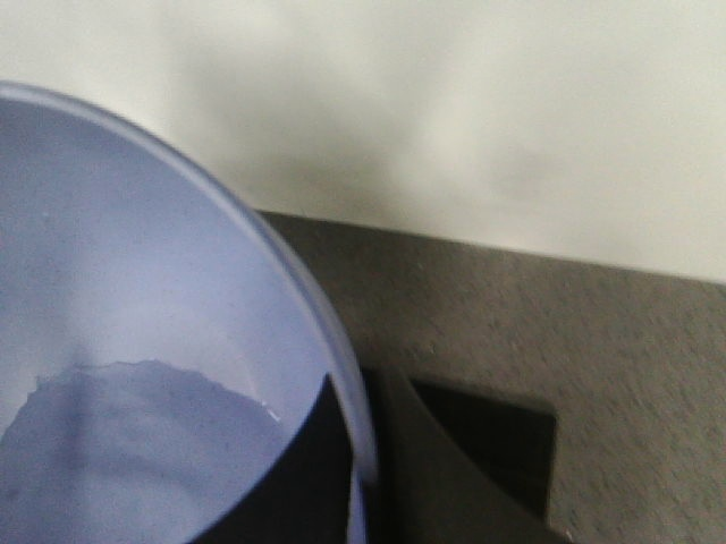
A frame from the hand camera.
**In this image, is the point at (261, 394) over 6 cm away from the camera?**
yes

